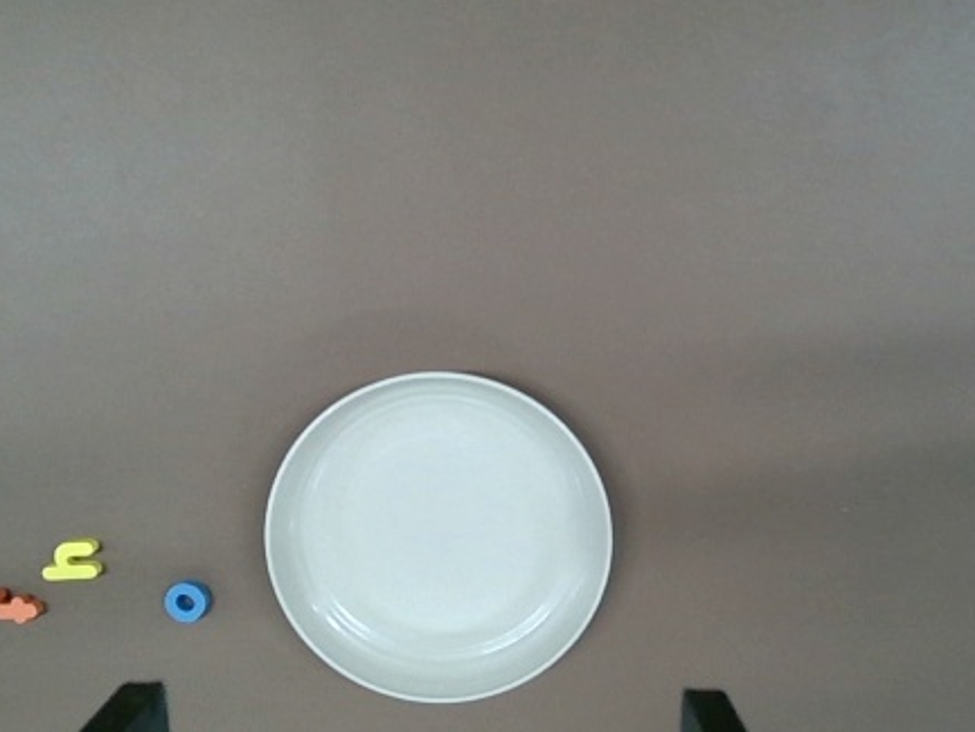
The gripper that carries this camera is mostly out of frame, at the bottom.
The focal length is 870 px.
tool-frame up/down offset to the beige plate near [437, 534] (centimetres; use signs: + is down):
6.7
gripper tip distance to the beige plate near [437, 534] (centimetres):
35.7
